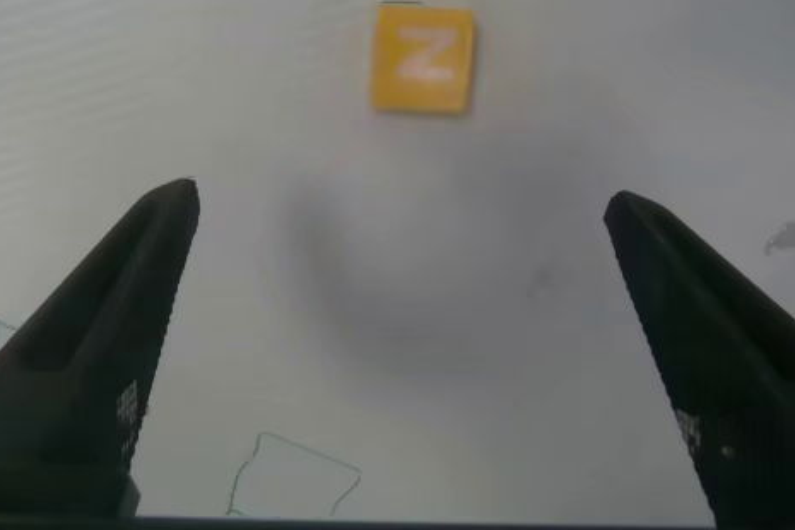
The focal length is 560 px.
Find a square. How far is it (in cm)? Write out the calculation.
Position in the image: (421, 70)
Endpoints: (419, 110), (425, 7)
Size in pixels = √((425 − 419)² + (110 − 7)²) = 103 px
True size ≈ 3.0 cm
Depth = focal length × true size ÷ size in pixels = 560 × 3.0 ÷ 103 = 16.3 cm
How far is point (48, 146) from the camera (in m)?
0.184
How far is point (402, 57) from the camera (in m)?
0.166
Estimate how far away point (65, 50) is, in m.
0.174
